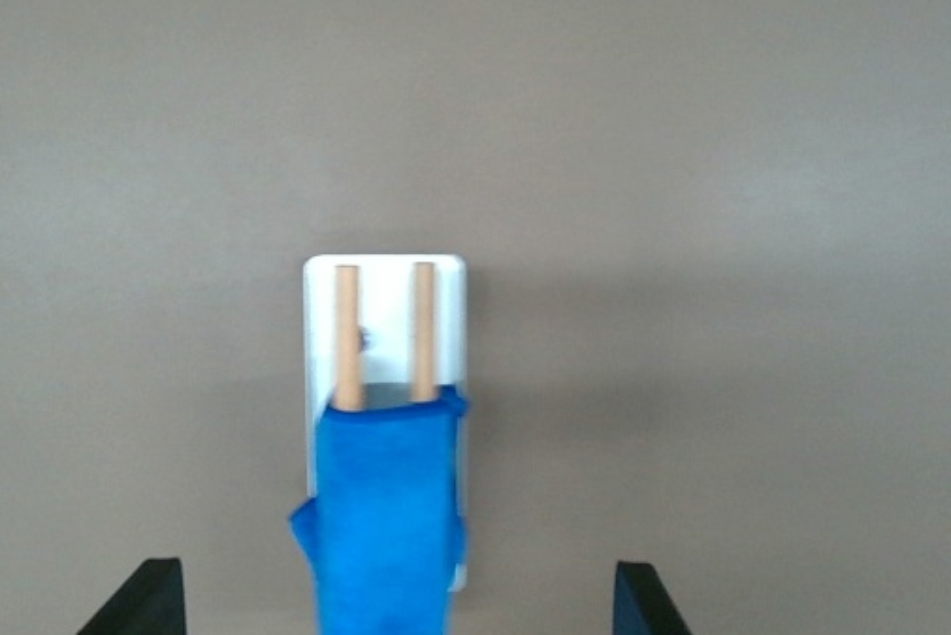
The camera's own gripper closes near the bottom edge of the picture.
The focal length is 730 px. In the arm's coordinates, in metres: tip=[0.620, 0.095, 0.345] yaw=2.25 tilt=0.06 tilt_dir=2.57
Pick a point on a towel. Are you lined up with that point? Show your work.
Towel: pixel (385, 537)
Where the gripper would land: (401, 419)
Error right in the picture ~ -0.011 m
Error up in the picture ~ -0.064 m
Picture right, in the arm's axes = (cos(yaw), sin(yaw)) = (cos(2.25), sin(2.25)) = (-0.628, 0.778)
Picture up, in the arm's axes = (-sin(yaw), cos(yaw)) = (-0.778, -0.628)
Move = error right * picture right + error up * picture up = -0.011 * (-0.628, 0.778) + (-0.064) * (-0.778, -0.628) = (0.057, 0.032) m
Goal = tip + move = (0.620, 0.095) + (0.057, 0.032) = (0.677, 0.127) m
Distance to move = sqrt(0.057**2 + 0.032**2) = 0.065 m
Lined up (within 0.02 m)? 0.065 >= 0.02, so no
